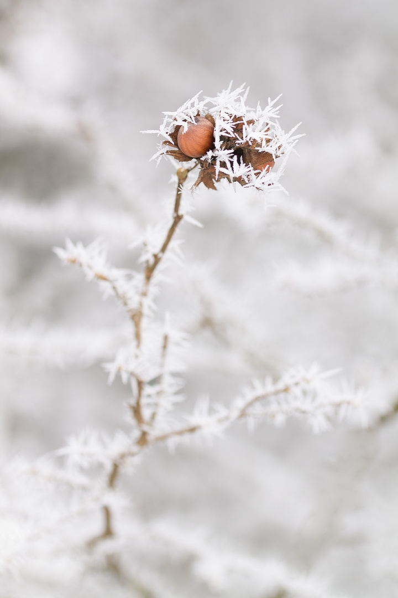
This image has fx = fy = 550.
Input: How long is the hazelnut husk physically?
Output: ~0.05 m
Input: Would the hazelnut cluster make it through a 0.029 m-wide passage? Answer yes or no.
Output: no
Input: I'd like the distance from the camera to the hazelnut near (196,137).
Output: ~0.21 m
